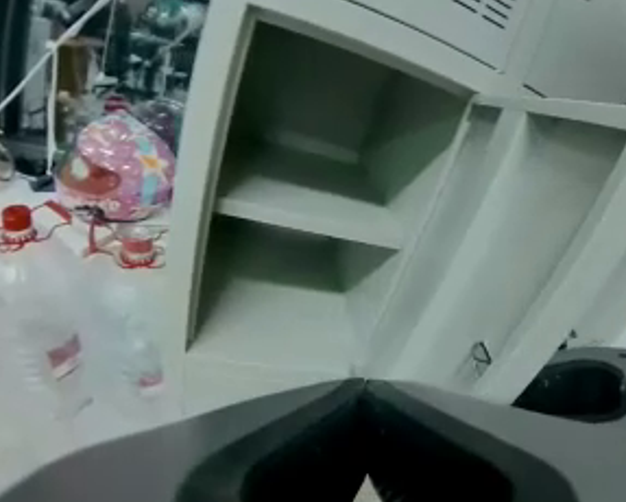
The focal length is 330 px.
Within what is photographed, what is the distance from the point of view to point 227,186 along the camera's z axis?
1.381 ft

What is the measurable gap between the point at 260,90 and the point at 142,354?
0.563m

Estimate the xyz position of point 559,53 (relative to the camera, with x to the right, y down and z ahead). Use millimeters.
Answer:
(265, -216, 262)

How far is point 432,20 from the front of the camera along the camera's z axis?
248mm

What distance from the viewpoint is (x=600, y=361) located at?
16.0cm

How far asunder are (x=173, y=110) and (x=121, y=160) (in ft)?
1.532

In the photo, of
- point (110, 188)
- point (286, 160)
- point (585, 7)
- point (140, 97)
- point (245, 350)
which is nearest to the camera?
point (585, 7)

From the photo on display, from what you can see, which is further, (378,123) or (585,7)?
(378,123)

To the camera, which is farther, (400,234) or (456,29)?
(400,234)

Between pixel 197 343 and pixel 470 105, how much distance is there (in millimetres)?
457

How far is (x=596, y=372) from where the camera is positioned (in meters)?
0.158

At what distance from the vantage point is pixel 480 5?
0.782 feet

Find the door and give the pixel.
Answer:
[542, 241]

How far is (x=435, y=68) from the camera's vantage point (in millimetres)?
272

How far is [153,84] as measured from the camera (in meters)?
1.115

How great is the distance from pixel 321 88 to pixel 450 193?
0.409m

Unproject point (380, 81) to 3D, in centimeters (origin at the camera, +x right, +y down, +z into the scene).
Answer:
(13.2, -34.8, 61.4)

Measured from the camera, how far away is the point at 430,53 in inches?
10.40
